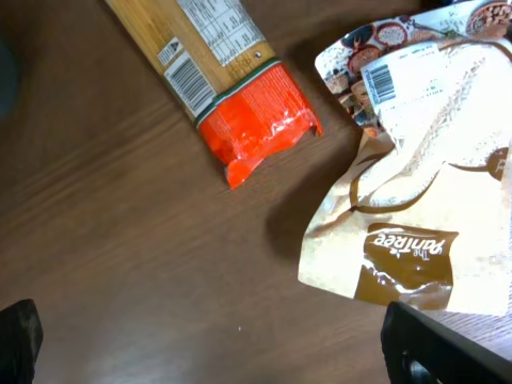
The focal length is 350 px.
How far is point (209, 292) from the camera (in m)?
0.327
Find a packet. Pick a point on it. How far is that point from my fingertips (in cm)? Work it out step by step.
Where the fingertips would meet: at (211, 318), depth ≈ 9.5 cm
Packet: at (202, 43), depth ≈ 26.2 cm
Forward = object depth - fingertip depth = 26.2 - 9.5 = 16.7 cm
Right of the fingertips ≈ -0.8 cm
Down from the fingertips ≈ -14.7 cm
Distance = √(forward² + right² + down²) = √(16.7² + (-0.8)² + (-14.7)²) = 22.3 cm
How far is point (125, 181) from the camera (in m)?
0.330
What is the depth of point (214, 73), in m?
0.264
